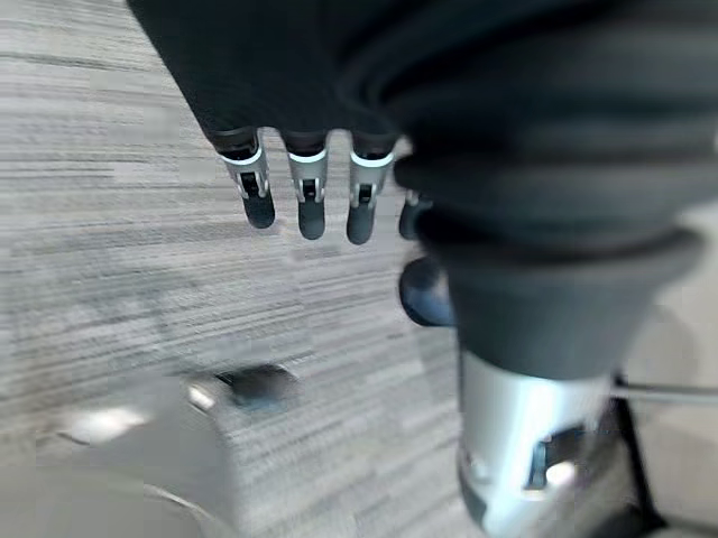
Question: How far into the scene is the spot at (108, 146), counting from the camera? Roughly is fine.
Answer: Roughly 53 centimetres

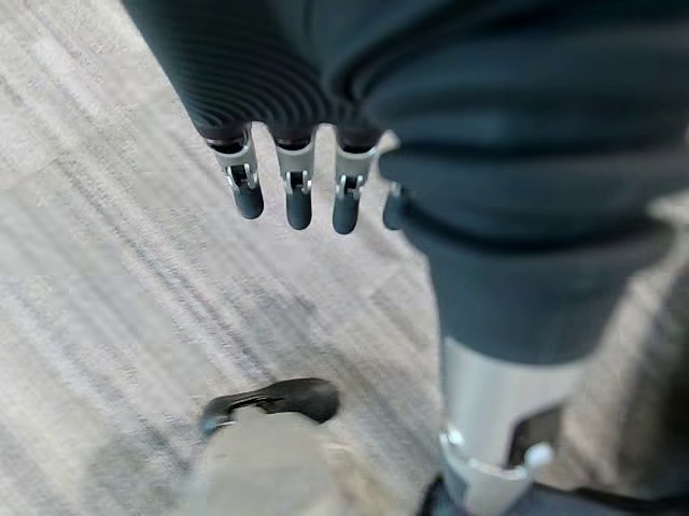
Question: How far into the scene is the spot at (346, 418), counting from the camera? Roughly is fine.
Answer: Roughly 48 centimetres

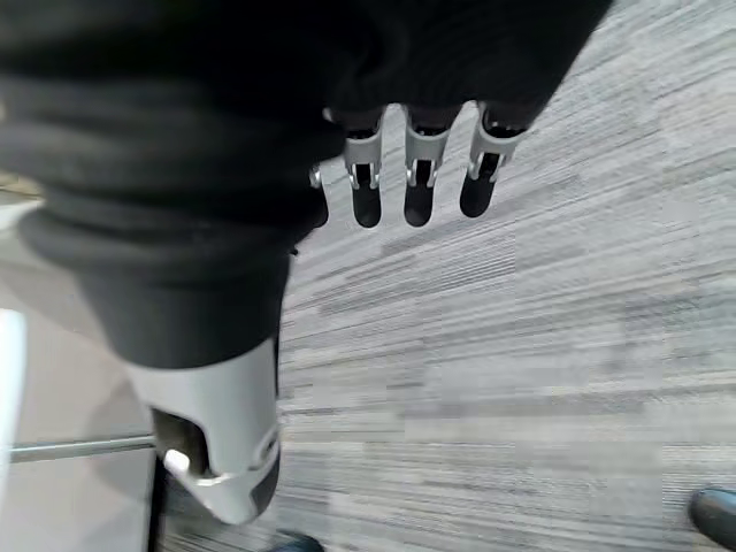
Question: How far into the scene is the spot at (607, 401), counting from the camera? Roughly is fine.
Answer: Roughly 53 centimetres

